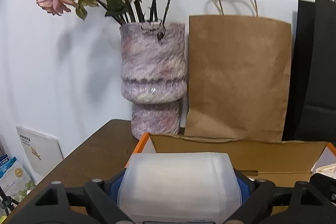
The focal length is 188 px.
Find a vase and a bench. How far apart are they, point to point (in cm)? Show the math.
Vase: at (153, 77), depth ≈ 31.2 cm
Bench: at (90, 157), depth ≈ 34.4 cm
Gap across the image ≈ 19.9 cm
Depth gap = 34.4 - 31.2 = 3.2 cm
Straight-line distance = √(gap across the image² + depth gap²) = √(19.9² + 3.2²) = 20.2 cm
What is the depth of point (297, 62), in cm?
30.1
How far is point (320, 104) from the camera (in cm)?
26.2
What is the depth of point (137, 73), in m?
0.312
